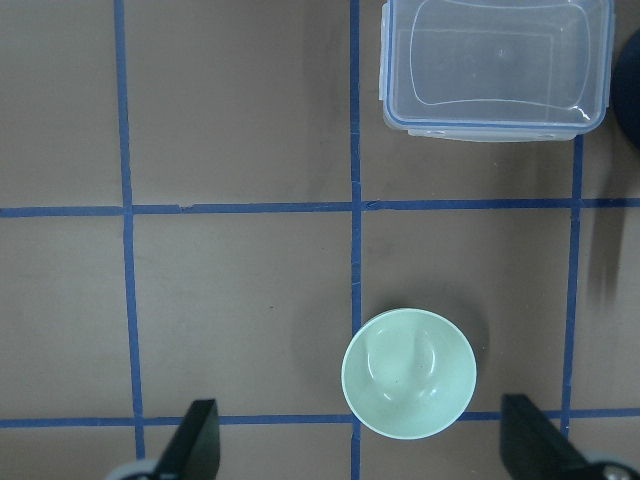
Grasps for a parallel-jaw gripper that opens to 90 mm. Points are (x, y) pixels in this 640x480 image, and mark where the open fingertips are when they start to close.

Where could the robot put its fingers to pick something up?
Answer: [[432, 359], [483, 357]]

